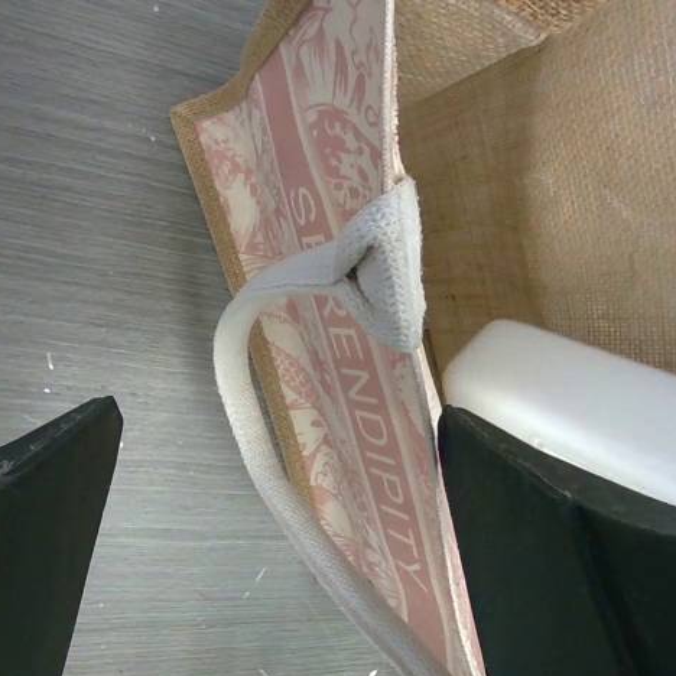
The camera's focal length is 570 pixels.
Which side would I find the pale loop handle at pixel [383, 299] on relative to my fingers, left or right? right
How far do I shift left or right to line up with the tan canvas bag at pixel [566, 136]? right by 115 millimetres
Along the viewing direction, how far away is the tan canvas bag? 226 millimetres
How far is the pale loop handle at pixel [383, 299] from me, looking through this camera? 126 millimetres
